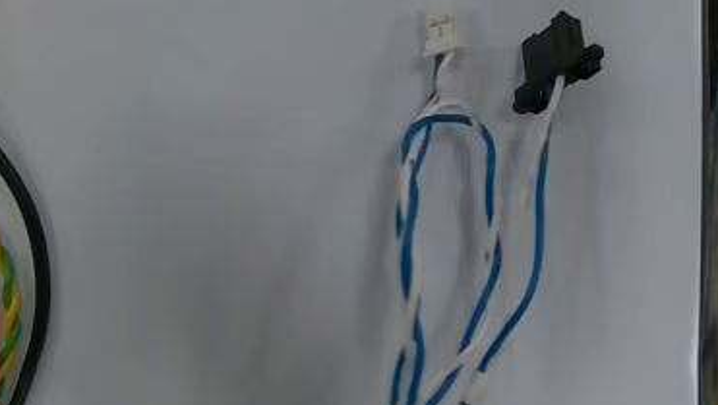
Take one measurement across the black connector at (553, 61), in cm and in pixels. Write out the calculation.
Physical size ≈ 1.2 cm
Opposite edges: (516, 93), (583, 38)
Size in the image = √((583 - 516)² + (93 - 38)²) = 87 px
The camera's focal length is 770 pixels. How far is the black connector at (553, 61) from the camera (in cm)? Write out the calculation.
Distance = focal length × physical size / size in the image = 770 × 1.2 / 87 = 10.6 cm
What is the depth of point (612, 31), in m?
0.11
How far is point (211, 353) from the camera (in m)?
0.12
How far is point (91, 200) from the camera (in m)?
0.11
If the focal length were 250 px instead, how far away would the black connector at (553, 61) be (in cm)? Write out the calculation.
Distance = focal length × physical size / size in the image = 250 × 1.2 / 87 = 3.4 cm
